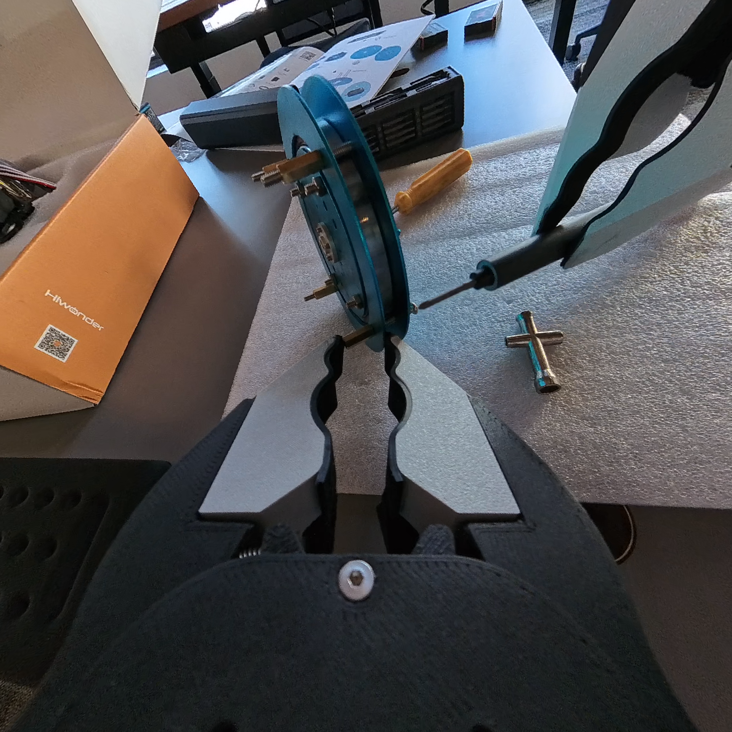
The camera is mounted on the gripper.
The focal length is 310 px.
**How far is the black bit case at (416, 114) from me, looking through this camera in inches? Answer in JSON.**
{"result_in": 11.0}

**Along the viewing direction, how far away is the grey bench at (158, 380) in inches? Answer in JSON.**
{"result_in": 9.1}

**How far does the camera sit from the printed sheet at (356, 63) in inches? Answer in JSON.**
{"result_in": 16.9}

**is the blue disc assembly at (348, 222) further away than 7 in from cam
Answer in JSON.**
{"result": false}

**Estimate the distance between the camera and the orange box at (91, 269). In inches, please. Answer in JSON.**
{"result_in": 9.4}

**Between the point at (201, 480) and the point at (215, 164), which is further from where the shot was taken? Answer in JSON.**
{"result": "point at (215, 164)"}

**Which is the far one, the point at (675, 647) or the point at (520, 32)? Answer in JSON.**
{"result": "point at (520, 32)"}

**which is deeper the point at (571, 231) or the point at (625, 47)
Answer in JSON.**
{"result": "point at (571, 231)"}

